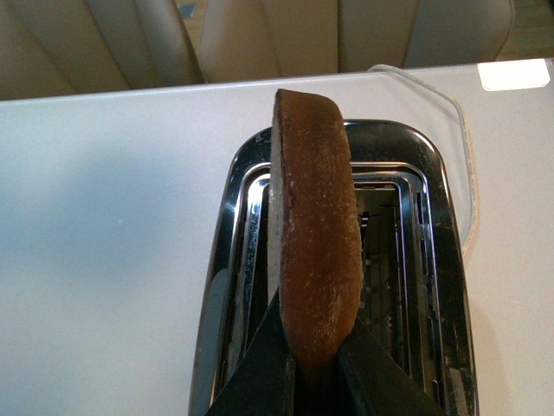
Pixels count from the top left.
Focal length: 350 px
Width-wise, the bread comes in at 1.8 cm.
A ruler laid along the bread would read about 7.4 cm.
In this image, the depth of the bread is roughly 7.2 cm.
